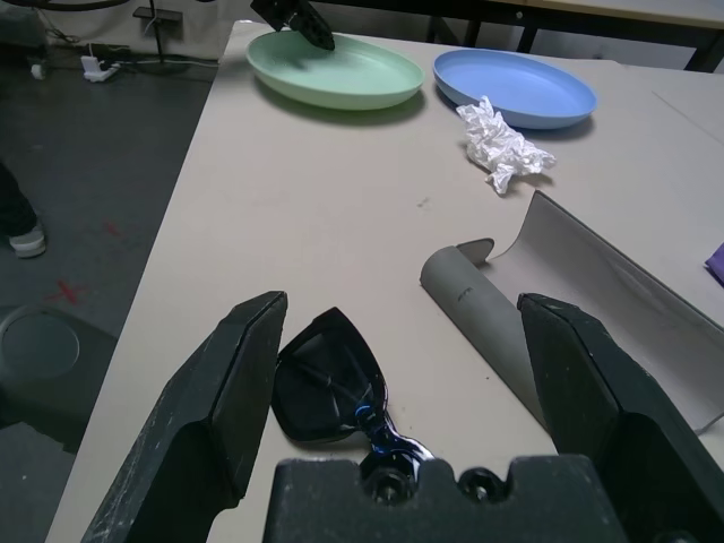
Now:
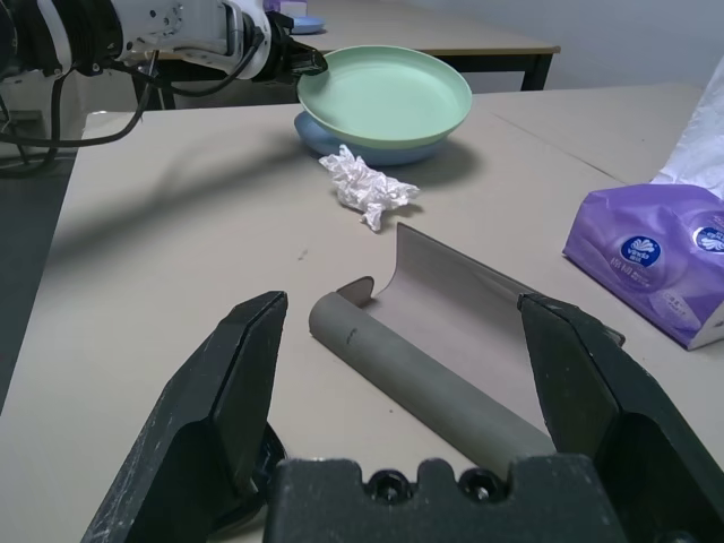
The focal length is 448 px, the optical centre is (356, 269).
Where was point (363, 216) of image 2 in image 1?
[490, 176]
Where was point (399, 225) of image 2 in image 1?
[537, 193]
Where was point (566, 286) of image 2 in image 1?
[702, 299]
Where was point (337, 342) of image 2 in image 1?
[447, 296]
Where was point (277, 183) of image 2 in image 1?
[407, 125]
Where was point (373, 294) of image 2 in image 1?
[489, 258]
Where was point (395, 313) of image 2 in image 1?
[508, 283]
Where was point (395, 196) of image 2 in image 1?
[528, 162]
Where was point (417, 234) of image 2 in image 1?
[554, 206]
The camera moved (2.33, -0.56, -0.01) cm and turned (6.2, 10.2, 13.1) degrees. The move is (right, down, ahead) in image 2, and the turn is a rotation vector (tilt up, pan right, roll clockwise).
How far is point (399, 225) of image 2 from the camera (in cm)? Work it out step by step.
In image 1: (537, 193)
Lens distortion: small
Corrected for the turn = (537, 193) rotated by (-6.2, -10.2, -13.1) degrees = (433, 217)
Disparity in x = 433 − 399 = 34 px
Pixels from centre = 433 − 356 = 77 px
Depth = (focal length × move right − pixels from centre × move ahead) / disparity = (448 × 2.33 − 77 × (-0.01)) / 34 = (1043.84 − (-0.77)) / 34 = 1044.61 / 34 = 30.7 cm
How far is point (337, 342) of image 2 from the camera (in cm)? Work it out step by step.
In image 1: (447, 296)
Lens distortion: small
Corrected for the turn = (447, 296) rotated by (-6.2, -10.2, -13.1) degrees = (376, 332)
Disparity in x = 376 − 337 = 39 px
Pixels from centre = 376 − 356 = 20 px
Depth = (focal length × move right − pixels from centre × move ahead) / disparity = (448 × 2.33 − 20 × (-0.01)) / 39 = (1043.84 − (-0.2)) / 39 = 1044.04 / 39 = 26.8 cm
